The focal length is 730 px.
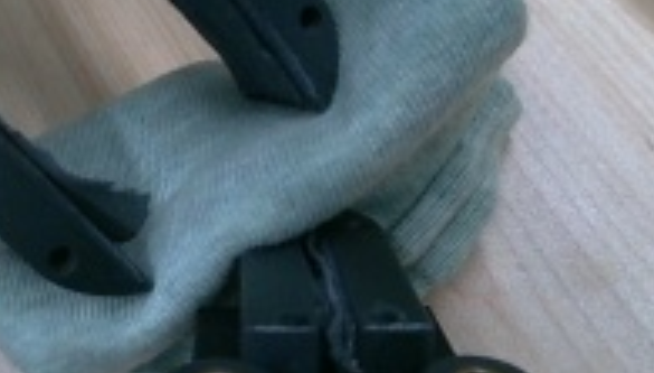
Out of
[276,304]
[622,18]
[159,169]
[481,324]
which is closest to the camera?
[276,304]

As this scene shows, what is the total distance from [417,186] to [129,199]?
0.034 m

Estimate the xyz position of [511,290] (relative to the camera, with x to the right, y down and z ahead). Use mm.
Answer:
(28, 16, 115)

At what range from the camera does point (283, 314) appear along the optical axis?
0.062 metres

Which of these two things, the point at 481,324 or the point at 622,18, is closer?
the point at 481,324

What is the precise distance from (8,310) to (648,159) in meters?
0.100

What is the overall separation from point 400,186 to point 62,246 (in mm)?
40

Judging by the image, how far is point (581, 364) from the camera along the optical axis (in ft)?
0.362

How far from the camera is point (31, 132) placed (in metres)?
0.132

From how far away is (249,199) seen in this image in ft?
0.241

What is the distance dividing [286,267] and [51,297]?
1.22 inches

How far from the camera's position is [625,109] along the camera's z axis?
0.418 ft

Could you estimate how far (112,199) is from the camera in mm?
83

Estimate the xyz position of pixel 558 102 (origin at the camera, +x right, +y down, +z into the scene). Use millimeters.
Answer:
(38, -14, 128)

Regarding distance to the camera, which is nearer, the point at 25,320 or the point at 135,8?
the point at 25,320

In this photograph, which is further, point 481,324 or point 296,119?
point 481,324

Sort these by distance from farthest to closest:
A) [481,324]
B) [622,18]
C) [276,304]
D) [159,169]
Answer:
[622,18] → [481,324] → [159,169] → [276,304]

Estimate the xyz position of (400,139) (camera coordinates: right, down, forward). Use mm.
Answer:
(7, -5, 75)

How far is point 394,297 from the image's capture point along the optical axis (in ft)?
0.209

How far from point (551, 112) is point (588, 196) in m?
0.016

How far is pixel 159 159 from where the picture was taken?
8.5 cm

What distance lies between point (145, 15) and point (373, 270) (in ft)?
0.307

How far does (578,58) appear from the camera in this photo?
13.2 cm
